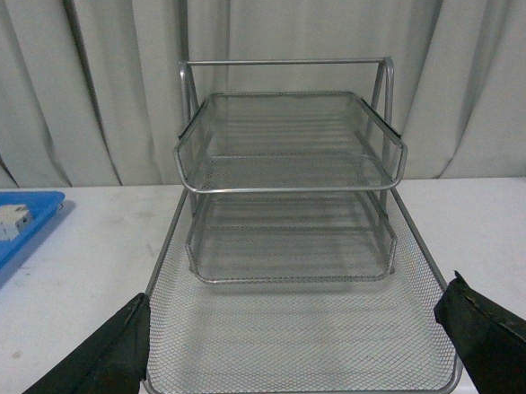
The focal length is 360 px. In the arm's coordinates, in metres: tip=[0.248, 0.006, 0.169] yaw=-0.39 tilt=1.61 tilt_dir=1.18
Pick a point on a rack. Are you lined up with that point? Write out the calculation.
Rack: pixel (284, 187)
Where the gripper would land if it went straight down: below the picture
Error right in the picture ≈ 0.021 m
Error up in the picture ≈ 0.279 m
Picture right, in the arm's axes = (cos(yaw), sin(yaw)) = (cos(-0.39), sin(-0.39)) = (0.925, -0.380)
Picture up, in the arm's axes = (-sin(yaw), cos(yaw)) = (0.380, 0.925)
Move = error right × picture right + error up × picture up = 0.021 × (0.925, -0.380) + 0.279 × (0.380, 0.925) = (0.125, 0.250) m
New position = tip + move = (0.248, 0.006) + (0.125, 0.250) = (0.373, 0.256) m
Distance to move = √(0.125² + 0.250²) = 0.280 m
Lined up (within 0.02 m)? 0.280 ≥ 0.02, so no
